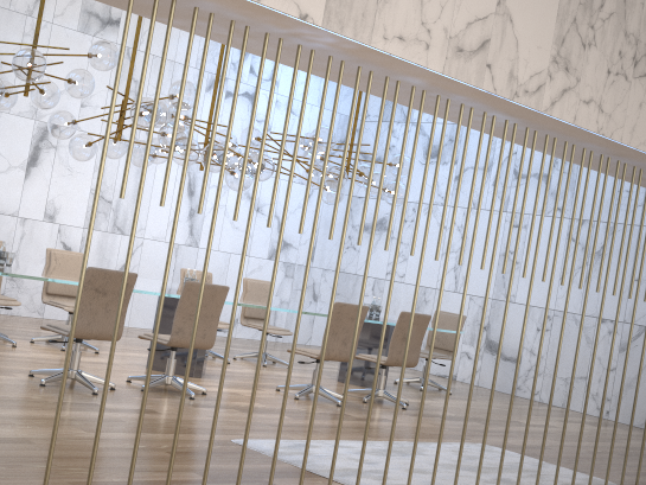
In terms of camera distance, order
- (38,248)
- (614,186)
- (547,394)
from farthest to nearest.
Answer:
(547,394) > (38,248) > (614,186)

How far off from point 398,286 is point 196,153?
23.5 feet

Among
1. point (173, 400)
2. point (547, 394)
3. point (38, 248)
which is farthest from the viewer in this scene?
point (547, 394)

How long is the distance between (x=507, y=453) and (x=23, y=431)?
14.6 ft

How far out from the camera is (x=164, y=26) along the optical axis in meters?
14.3

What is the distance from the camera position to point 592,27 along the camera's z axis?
7043mm

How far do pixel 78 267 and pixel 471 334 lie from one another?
6415 mm

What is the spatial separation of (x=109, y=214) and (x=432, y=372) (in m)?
5.33

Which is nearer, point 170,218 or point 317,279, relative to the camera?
point 170,218

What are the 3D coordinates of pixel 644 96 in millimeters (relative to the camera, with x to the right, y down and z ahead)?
(2239, -1025, 7603)

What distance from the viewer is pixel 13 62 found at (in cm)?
836

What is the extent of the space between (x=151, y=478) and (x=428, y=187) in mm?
11019

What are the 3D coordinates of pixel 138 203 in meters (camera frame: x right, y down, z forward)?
(-0.88, -0.19, 4.94)

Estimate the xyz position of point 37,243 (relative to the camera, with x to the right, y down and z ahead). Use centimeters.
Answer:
(-367, 2, 1324)

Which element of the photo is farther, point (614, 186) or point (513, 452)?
point (513, 452)

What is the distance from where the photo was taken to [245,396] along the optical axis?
9699mm

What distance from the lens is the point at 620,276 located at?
548 inches

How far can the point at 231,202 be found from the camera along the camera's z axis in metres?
15.5

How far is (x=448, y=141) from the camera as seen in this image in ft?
52.9

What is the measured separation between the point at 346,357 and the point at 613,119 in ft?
13.2

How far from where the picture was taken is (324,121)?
16687mm

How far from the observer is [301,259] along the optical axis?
1667cm

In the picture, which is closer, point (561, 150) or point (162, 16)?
point (162, 16)
